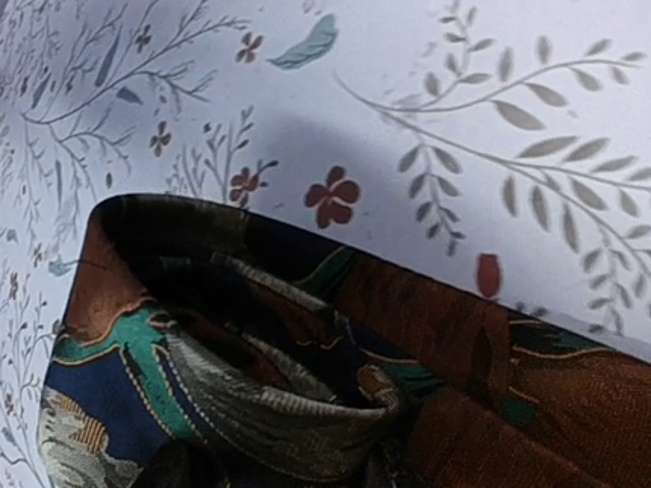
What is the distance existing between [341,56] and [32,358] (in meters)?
0.24

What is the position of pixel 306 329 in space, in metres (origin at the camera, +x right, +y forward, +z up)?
(-0.004, 0.106, -0.018)

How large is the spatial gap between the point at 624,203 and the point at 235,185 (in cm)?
11.3

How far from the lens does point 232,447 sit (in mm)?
81

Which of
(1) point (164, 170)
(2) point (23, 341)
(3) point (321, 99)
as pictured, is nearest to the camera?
(3) point (321, 99)

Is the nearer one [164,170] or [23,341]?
[164,170]

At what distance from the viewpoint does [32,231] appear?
27.7cm

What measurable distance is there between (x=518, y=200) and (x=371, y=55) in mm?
58

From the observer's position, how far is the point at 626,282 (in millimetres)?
88

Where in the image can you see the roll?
[239,340]

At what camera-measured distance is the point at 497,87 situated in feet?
0.36

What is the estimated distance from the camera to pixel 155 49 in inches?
8.22

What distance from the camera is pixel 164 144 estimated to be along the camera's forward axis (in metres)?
0.19

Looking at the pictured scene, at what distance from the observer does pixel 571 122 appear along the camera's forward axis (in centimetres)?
9.8

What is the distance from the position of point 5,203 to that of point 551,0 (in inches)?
14.32

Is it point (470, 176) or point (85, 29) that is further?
point (85, 29)

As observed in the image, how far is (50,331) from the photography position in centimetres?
24.0

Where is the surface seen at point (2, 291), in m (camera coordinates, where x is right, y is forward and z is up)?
(-0.219, 0.304, -0.037)
